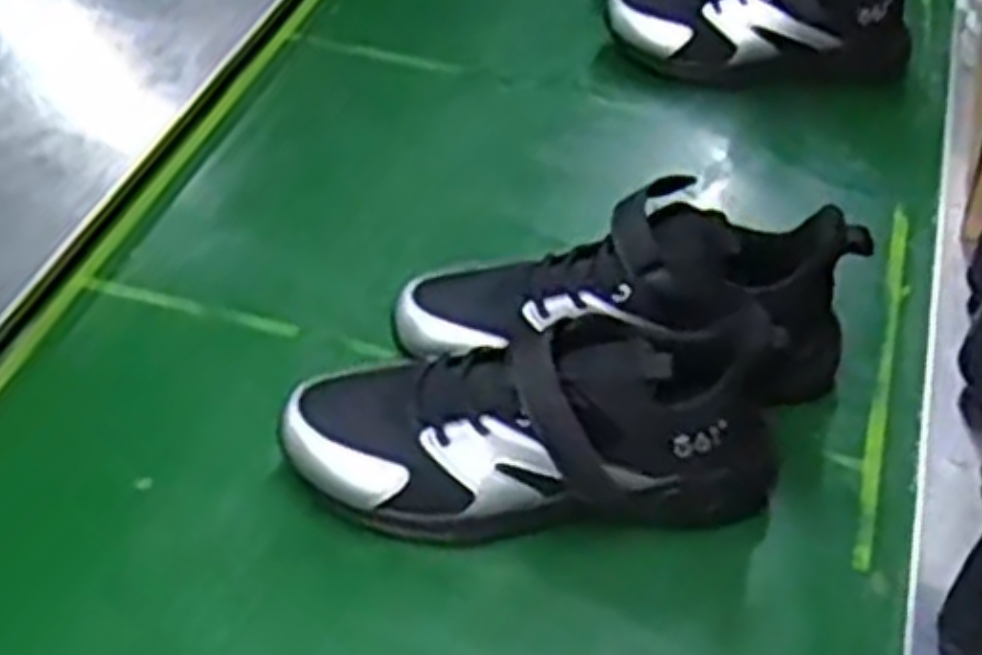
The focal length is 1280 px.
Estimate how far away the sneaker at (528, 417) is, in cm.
73.2
